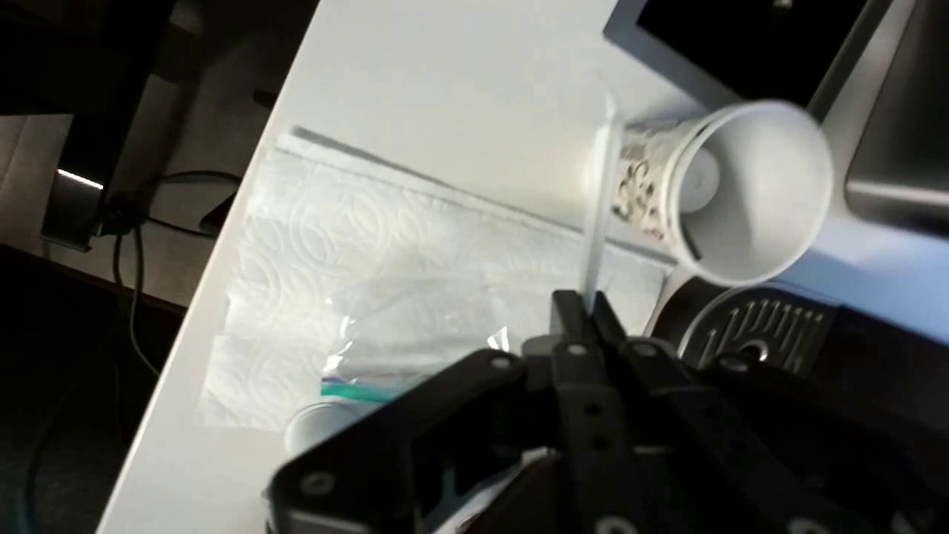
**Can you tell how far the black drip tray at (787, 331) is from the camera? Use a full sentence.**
The distance between the lens and the black drip tray at (787, 331) is 397 millimeters.

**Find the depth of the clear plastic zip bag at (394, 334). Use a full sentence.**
The clear plastic zip bag at (394, 334) appears at a camera distance of 354 millimeters.

